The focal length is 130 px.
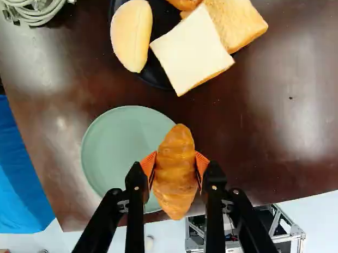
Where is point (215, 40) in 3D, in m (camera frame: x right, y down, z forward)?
(0.075, -0.140, 0.215)

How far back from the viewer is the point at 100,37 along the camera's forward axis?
278 mm

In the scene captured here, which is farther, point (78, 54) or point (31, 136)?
point (31, 136)

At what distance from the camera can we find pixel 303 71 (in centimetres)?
24.9

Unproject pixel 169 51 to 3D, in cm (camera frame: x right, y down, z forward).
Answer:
(0.0, -13.4, 23.6)

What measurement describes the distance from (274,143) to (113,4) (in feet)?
1.426

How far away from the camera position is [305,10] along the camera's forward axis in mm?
233

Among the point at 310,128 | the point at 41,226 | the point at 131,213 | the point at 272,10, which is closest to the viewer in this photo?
the point at 131,213

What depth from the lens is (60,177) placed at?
33.4cm

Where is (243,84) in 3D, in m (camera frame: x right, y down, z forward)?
(0.154, -0.086, 0.263)

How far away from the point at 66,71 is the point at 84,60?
0.167ft

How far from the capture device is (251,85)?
0.859 ft

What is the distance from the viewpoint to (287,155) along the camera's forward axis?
0.896ft

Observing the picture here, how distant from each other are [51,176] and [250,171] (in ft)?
1.642

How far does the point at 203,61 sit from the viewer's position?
0.225 m

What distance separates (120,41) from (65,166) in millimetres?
323

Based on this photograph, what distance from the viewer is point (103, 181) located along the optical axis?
0.311m

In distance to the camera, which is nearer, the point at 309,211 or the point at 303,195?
the point at 303,195

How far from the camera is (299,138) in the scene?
266 millimetres

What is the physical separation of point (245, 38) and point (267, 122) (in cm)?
16.8

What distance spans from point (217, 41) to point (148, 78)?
14.0 cm

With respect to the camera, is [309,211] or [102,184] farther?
[309,211]

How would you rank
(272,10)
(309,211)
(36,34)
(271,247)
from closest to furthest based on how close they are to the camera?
(271,247) < (272,10) < (36,34) < (309,211)
